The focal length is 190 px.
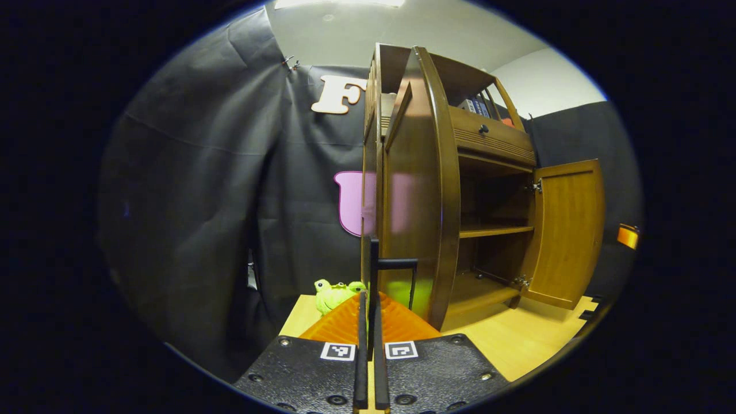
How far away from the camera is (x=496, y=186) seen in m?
0.620

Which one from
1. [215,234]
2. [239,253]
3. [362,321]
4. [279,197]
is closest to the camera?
[362,321]

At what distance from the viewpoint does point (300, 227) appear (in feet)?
2.128

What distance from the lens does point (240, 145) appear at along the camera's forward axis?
1.426ft

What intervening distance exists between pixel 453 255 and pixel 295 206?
2.021 feet

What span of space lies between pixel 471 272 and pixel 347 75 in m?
1.306

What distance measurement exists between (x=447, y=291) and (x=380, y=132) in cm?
33.7

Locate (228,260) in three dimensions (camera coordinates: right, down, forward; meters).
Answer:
(-0.379, 0.159, 0.380)

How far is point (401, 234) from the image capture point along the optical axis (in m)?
0.240

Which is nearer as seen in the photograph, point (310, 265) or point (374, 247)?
point (374, 247)

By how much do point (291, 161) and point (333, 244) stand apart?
40.3 cm

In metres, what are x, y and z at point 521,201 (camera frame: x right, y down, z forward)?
(0.544, -0.032, 0.479)

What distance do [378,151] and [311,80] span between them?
78.5cm

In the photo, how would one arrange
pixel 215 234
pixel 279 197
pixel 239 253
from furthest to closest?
1. pixel 279 197
2. pixel 239 253
3. pixel 215 234

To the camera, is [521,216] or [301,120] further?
[301,120]

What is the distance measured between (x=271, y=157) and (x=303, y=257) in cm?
44.3

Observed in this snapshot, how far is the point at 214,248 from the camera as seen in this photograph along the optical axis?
332 millimetres

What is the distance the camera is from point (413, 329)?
0.081 metres

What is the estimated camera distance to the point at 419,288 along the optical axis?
0.157m

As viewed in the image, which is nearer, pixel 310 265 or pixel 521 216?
pixel 521 216

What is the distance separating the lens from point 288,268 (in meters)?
0.607

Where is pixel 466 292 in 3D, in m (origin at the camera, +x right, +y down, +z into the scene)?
(0.363, 0.345, 0.540)

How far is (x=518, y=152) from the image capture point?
0.389 metres
